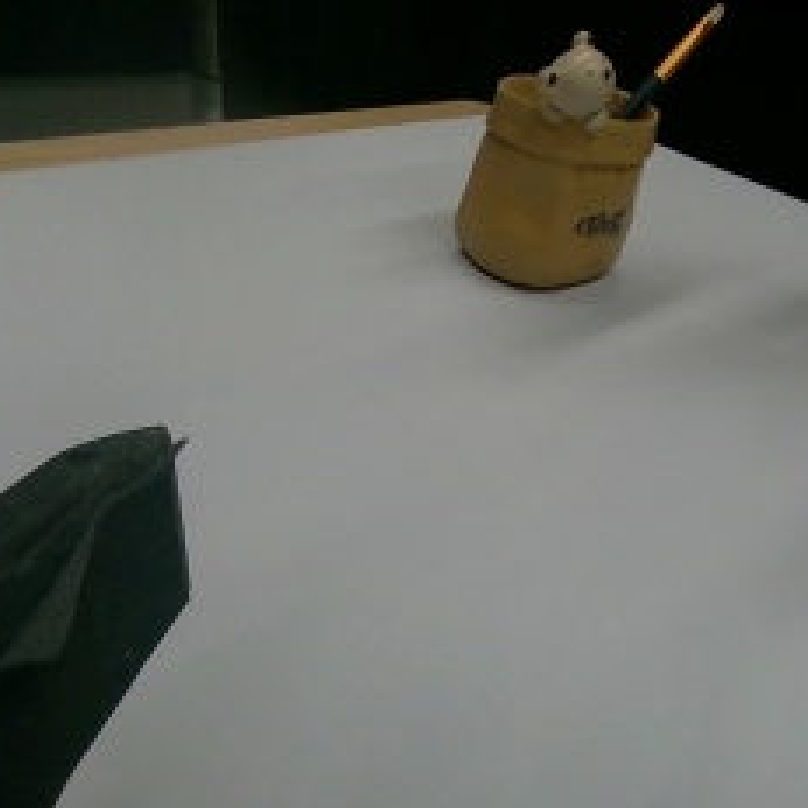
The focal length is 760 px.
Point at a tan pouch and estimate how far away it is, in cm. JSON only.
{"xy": [550, 183], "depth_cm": 32.2}
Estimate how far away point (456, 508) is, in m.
0.227
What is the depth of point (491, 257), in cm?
34.6
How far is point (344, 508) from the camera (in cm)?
21.9
